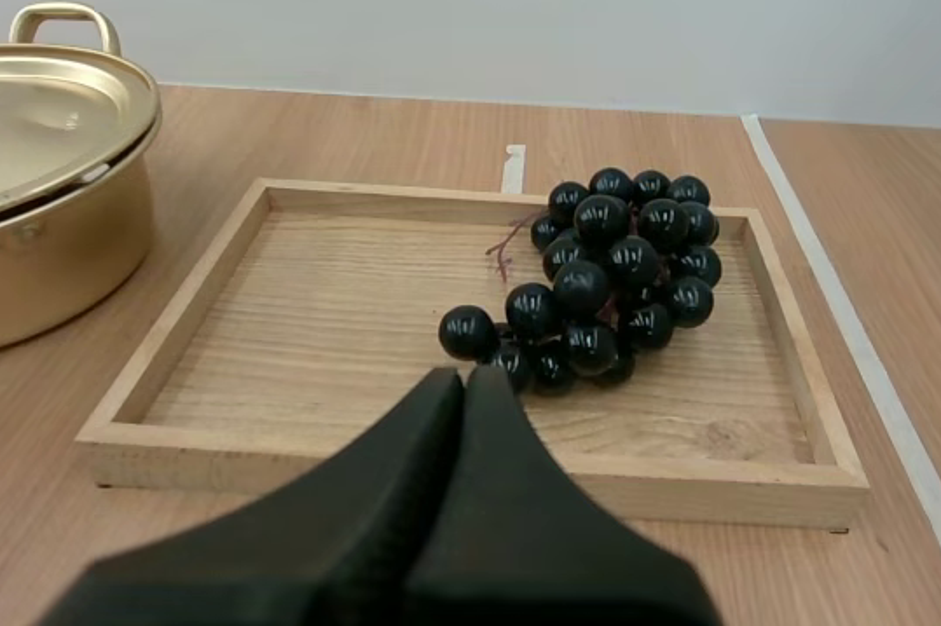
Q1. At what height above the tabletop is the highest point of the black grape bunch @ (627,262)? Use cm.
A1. 6.6 cm

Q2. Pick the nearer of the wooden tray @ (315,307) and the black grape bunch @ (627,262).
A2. The black grape bunch

